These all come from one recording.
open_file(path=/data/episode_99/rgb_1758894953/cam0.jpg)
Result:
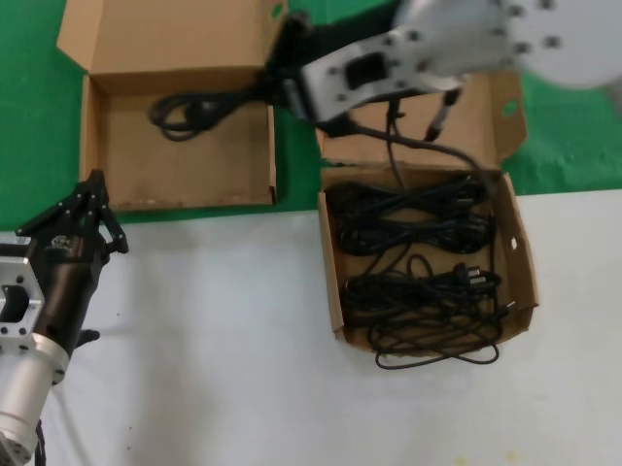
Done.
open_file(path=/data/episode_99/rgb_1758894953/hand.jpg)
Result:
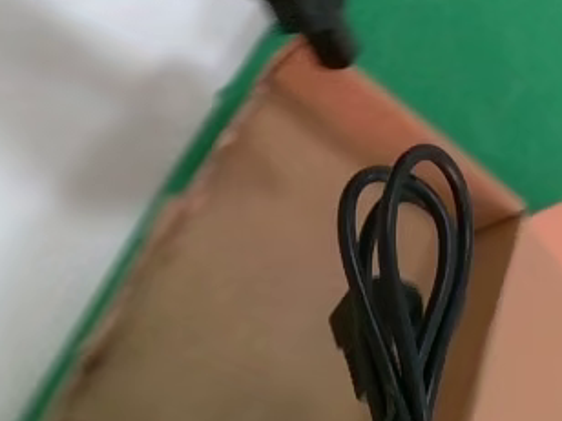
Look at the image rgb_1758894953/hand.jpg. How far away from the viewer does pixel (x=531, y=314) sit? The depth is 16.5 inches.
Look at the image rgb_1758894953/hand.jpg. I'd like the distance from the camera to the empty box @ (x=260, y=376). Approximately 14.8 inches.
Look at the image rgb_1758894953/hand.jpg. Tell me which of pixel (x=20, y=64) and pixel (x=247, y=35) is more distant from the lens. It's pixel (x=247, y=35).
